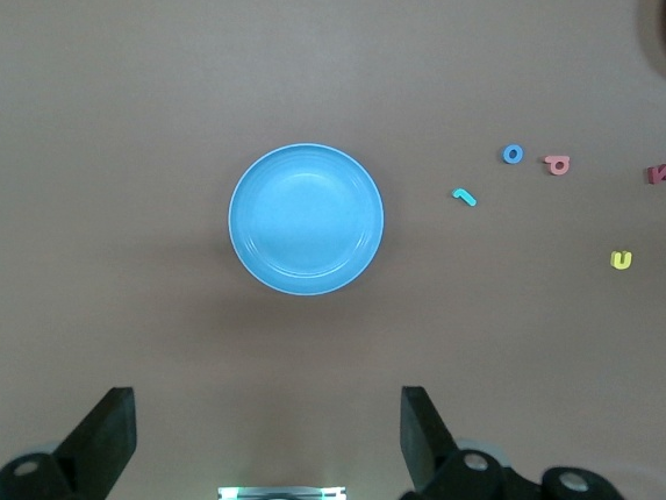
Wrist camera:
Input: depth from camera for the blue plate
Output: 59.2 centimetres
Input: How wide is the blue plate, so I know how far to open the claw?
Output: 19.8 centimetres
